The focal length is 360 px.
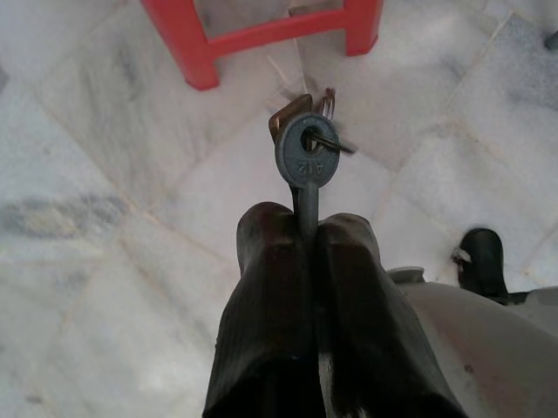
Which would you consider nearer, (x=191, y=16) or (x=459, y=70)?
(x=191, y=16)

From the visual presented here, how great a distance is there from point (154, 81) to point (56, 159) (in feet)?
0.799

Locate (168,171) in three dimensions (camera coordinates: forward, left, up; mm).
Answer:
(649, 205, 70)

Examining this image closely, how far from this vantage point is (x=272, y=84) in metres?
0.625

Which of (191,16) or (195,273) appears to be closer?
(191,16)

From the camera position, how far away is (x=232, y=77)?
631 mm

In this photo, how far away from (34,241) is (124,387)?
1.090 feet

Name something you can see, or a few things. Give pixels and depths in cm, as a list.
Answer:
- marble floor [105,174]: 66.1 cm

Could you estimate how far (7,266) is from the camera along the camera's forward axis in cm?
69.0

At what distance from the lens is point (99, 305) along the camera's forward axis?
0.675 meters

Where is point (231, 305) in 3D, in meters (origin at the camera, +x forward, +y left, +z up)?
(0.072, 0.010, -0.019)

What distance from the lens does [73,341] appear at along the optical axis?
68.5 cm

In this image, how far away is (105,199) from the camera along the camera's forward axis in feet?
2.176

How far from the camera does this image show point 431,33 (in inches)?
23.86

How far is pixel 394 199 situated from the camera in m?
0.615

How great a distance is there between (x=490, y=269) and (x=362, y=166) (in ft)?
0.889

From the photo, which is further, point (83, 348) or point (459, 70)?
point (83, 348)

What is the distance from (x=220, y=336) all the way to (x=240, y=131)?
1.938 feet
